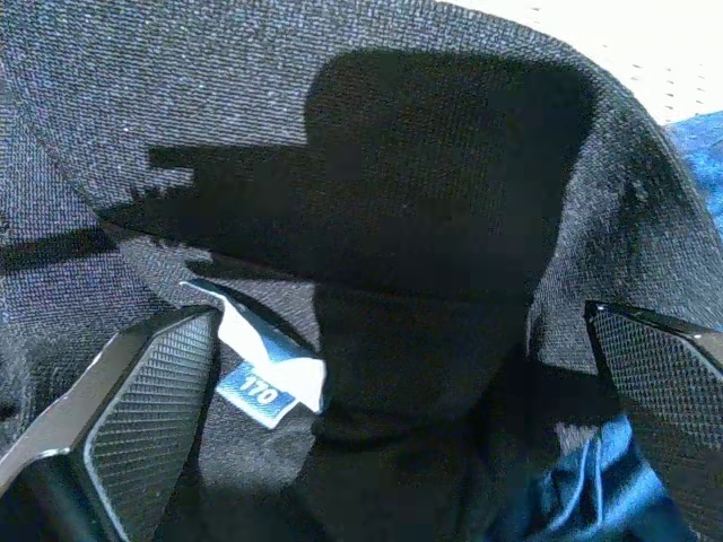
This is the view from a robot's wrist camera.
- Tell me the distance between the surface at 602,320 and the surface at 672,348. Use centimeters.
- About 1.3 cm.
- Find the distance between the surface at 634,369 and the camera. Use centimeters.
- It's 6.6 cm away.
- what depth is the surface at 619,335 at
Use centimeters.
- 6.8 cm, roughly.
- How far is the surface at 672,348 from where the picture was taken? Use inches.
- Estimated at 2.3 in.
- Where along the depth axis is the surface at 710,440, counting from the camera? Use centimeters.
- Estimated at 5.4 cm.
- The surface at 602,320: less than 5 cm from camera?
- no
